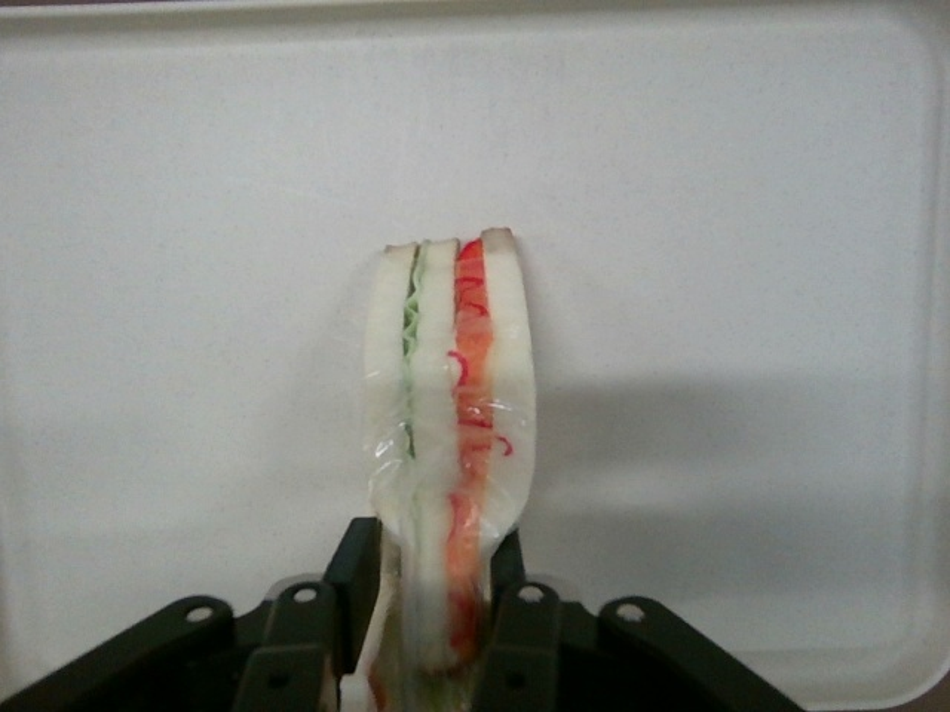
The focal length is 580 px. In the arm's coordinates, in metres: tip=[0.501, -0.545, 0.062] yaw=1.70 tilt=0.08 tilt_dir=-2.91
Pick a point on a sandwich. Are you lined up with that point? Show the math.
Sandwich: pixel (453, 402)
Going straight down, the gripper lands at: (436, 547)
Error right in the image ≈ 0.006 m
Error up in the image ≈ 0.044 m
Image right, in the arm's axes = (cos(yaw), sin(yaw)) = (cos(1.70), sin(1.70)) = (-0.129, 0.992)
Image up, in the arm's axes = (-sin(yaw), cos(yaw)) = (-0.992, -0.129)
Move = error right × image right + error up × image up = 0.006 × (-0.129, 0.992) + 0.044 × (-0.992, -0.129) = (-0.044, 0.000) m
Target = tip + move = (0.501, -0.545) + (-0.044, 0.000) = (0.457, -0.545) m
Length of the move = √((-0.044)² + 0.000²) = 0.044 m
Lined up (within 0.02 m)? 0.044 ≥ 0.02, so no
